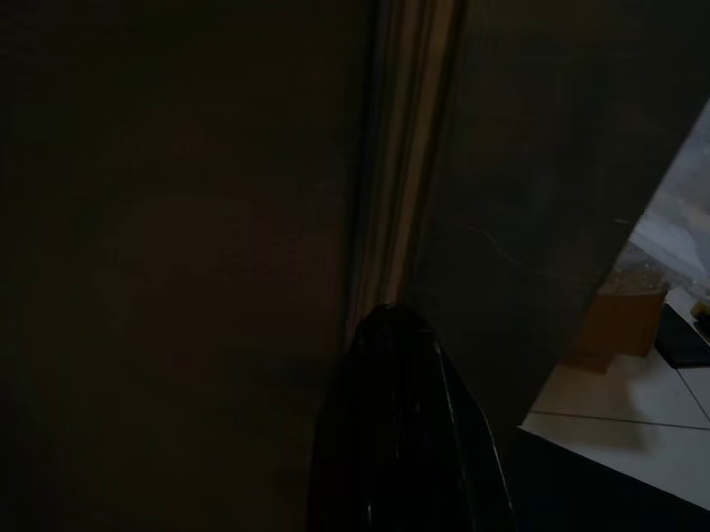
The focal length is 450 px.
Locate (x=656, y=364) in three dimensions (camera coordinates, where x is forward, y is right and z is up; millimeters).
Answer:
(1031, 707, -221)

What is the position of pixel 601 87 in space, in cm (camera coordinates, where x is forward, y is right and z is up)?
(7.9, 4.5, 3.3)

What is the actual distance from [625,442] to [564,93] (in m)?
1.009

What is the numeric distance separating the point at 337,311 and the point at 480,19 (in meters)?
0.068

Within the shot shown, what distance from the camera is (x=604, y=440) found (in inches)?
34.37

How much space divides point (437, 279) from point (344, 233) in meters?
0.025

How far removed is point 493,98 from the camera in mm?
80

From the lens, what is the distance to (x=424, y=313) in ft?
0.359

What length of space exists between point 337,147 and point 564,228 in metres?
0.052

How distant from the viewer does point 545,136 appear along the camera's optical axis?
85 mm

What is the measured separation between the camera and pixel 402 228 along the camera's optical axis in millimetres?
93

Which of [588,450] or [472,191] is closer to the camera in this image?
[472,191]

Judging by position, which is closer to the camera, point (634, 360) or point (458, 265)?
point (458, 265)

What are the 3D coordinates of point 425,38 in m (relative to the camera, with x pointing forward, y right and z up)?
(0.071, 0.011, 0.038)

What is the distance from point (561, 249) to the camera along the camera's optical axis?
0.323 feet

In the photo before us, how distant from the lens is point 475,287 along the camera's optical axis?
106 mm

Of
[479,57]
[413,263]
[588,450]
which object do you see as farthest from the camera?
[588,450]

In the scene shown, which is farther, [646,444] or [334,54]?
[646,444]

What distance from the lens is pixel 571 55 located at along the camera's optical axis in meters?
0.076

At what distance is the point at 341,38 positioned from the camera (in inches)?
2.86

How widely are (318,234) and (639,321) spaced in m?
0.921

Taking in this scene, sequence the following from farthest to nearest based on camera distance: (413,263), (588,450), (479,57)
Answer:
(588,450) > (413,263) > (479,57)
